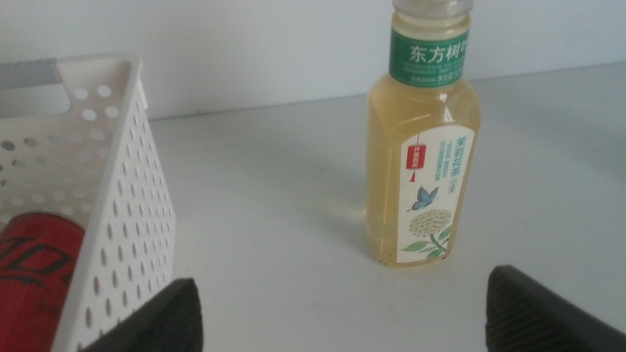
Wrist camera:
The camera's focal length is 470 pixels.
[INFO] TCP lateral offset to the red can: 18.6 centimetres to the left
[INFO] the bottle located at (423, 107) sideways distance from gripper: 4.4 centimetres to the right
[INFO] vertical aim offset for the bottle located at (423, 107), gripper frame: 2.2 centimetres up
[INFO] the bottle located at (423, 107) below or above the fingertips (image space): above
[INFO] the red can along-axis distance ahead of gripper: 16.4 centimetres
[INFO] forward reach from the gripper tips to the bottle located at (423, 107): 14.5 centimetres
